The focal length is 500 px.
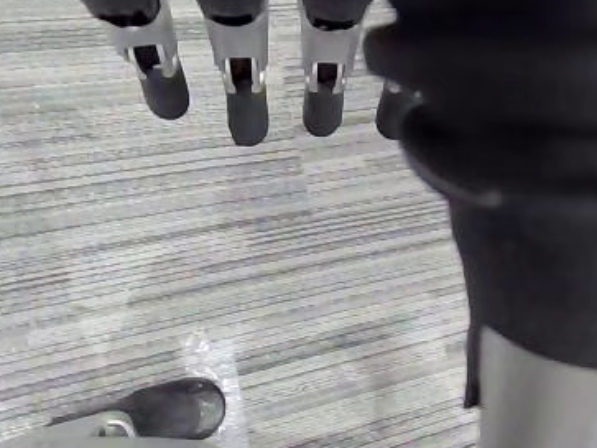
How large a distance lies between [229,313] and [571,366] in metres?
0.511

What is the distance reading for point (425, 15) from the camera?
0.062 metres

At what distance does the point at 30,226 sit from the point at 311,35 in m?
0.492

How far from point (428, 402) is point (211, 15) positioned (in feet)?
1.829

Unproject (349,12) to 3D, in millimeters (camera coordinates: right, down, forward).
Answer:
(13, -55, 127)

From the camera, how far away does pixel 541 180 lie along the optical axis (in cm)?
6.0

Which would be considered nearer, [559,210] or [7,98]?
[559,210]

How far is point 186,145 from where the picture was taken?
0.582 m

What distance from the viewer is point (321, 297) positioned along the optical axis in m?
0.587

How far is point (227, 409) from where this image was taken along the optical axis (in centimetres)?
54.8

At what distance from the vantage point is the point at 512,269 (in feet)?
0.229

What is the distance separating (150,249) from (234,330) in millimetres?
129

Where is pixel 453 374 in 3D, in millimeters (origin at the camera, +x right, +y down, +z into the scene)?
(184, 179, 605)

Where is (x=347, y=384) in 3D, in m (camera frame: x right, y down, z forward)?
(0.056, 0.181, 0.578)

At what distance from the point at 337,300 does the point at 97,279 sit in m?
0.267

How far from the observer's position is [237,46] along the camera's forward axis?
150mm

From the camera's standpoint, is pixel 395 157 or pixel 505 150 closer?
pixel 505 150

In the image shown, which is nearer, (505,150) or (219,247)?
(505,150)

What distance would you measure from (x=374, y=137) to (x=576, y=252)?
0.586 meters

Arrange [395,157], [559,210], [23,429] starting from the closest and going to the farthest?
[559,210], [23,429], [395,157]

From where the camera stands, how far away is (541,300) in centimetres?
7.0

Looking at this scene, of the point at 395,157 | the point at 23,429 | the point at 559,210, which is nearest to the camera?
the point at 559,210

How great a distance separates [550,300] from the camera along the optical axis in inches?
2.71
